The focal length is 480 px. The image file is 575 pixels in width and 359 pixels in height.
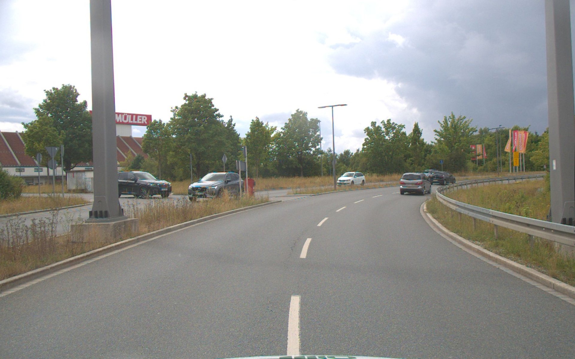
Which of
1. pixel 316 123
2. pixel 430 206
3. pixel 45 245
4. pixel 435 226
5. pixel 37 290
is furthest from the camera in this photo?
pixel 316 123

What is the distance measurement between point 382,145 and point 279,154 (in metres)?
15.7

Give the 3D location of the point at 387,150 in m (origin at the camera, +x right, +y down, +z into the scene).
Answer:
(15.00, -3.93, 76.17)

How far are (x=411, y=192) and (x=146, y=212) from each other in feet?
87.7

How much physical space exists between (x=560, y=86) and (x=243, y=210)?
42.6 feet

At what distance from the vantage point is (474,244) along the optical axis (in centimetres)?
1089

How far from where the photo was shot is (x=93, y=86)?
11.7 m

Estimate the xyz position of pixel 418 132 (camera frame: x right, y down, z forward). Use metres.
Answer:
(18.25, -6.17, 70.03)

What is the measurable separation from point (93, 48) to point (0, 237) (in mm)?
5363

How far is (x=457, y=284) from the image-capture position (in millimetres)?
7187

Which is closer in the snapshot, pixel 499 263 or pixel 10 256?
pixel 10 256

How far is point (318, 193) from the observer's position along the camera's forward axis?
34271 millimetres

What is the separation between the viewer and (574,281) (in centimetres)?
697

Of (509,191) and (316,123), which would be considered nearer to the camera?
(509,191)

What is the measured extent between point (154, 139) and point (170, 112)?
355 inches

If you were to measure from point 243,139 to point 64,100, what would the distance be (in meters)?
24.2

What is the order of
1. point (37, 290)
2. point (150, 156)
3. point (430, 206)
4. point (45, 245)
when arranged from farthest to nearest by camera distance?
point (150, 156) > point (430, 206) > point (45, 245) > point (37, 290)

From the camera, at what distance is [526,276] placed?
802cm

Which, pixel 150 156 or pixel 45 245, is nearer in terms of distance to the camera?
pixel 45 245

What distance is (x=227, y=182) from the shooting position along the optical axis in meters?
28.5

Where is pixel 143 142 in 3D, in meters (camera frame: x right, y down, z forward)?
(-17.03, -3.68, 55.36)

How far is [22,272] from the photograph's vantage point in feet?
22.8

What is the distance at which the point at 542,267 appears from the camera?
26.4ft
